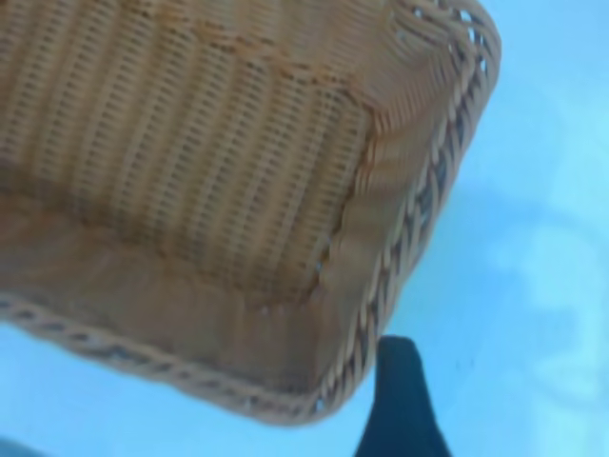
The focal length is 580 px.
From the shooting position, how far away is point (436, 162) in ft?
0.756

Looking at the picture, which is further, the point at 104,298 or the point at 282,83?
the point at 282,83

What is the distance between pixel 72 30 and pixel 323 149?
15.1cm

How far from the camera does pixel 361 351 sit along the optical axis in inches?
9.11

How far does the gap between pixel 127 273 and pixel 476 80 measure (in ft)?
0.619

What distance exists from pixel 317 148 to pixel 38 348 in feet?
0.641

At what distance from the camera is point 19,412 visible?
33.5 centimetres

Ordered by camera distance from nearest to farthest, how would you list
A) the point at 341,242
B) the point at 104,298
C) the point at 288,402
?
the point at 288,402
the point at 104,298
the point at 341,242

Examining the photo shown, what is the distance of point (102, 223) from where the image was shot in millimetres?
318

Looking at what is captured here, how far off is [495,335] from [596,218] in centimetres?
8.4

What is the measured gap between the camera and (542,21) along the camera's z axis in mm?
318

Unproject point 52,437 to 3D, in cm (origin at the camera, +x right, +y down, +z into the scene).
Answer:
(-14.1, 11.7, 33.4)

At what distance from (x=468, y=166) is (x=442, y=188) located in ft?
0.331

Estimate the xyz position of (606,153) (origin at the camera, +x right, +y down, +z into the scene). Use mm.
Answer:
(167, -43, 318)

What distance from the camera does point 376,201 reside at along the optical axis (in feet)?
0.901

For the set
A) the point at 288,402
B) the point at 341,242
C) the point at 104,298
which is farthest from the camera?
the point at 341,242

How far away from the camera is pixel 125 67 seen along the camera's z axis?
1.039 ft

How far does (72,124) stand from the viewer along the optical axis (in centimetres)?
31.7

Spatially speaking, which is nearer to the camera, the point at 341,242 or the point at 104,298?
the point at 104,298

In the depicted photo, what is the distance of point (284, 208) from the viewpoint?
31.3cm

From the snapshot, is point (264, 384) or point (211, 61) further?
point (211, 61)

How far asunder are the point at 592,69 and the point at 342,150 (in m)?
0.144

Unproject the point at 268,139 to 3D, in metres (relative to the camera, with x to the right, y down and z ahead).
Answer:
(-0.017, -0.050, 0.314)
